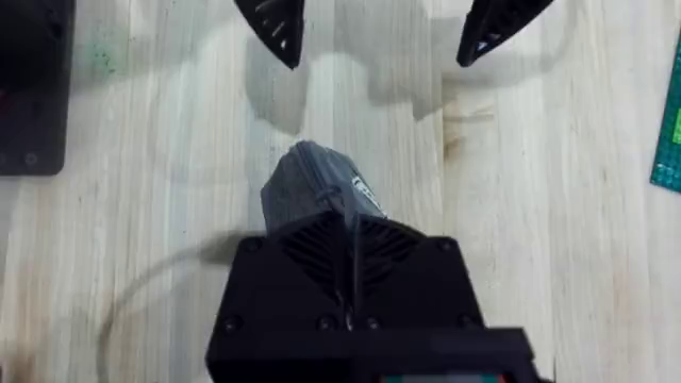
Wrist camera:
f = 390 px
Operator: In this picture, how far from the camera is the bag at [309, 186]? I need it in mm.
Robot: That's 229mm.
Operator: What's the range from the camera to the black block at [31, 86]? I need it in mm.
Robot: Roughly 273mm.
Operator: is the surface at [80, 70] closer than 400mm to the camera
Robot: Yes.
Operator: Okay, the surface at [336, 177] versus the surface at [12, 198]: which one's closer to the camera?
Robot: Going with the surface at [336, 177].
Operator: Camera-to-surface at [40, 190] range? I need it in mm.
Robot: Around 278mm.
Operator: I want to know how far the surface at [102, 98] is from the camera. I need it in mm.
Robot: 290mm, roughly.
